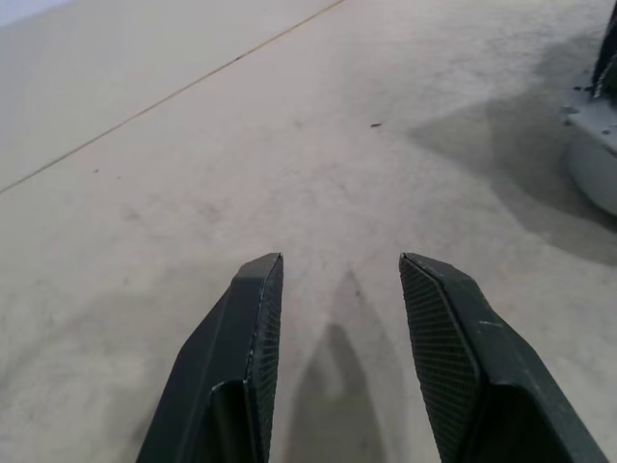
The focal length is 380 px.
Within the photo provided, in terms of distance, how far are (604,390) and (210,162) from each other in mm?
175

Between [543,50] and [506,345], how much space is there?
8.94 inches

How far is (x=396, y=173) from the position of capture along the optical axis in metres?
0.169

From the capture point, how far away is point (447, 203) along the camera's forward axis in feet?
0.503

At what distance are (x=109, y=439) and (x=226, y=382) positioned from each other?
7.8 centimetres

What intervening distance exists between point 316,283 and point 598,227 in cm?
10.5

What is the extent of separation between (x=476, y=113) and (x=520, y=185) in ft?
0.179

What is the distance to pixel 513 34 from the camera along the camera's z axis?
0.779ft

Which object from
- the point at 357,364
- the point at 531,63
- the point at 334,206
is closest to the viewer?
the point at 357,364

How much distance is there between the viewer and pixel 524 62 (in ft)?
0.703

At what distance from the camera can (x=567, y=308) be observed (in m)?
0.119

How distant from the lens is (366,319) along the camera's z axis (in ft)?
0.405

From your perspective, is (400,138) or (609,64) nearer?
(609,64)

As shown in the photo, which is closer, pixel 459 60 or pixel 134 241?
pixel 134 241

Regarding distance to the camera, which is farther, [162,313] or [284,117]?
[284,117]

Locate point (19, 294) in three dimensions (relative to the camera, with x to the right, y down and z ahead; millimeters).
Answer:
(-117, 25, 152)

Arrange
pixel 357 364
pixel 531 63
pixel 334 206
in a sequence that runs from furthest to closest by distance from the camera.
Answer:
pixel 531 63
pixel 334 206
pixel 357 364

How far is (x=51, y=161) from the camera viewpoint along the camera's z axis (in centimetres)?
21.1

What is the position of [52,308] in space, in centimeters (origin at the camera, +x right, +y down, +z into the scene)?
(-9.9, 2.9, 14.5)

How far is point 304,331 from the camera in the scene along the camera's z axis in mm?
124

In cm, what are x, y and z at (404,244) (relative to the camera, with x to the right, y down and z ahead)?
(3.6, 0.4, 14.3)

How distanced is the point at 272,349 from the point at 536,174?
5.25 inches

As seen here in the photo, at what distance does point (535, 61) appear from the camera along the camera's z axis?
8.40 inches
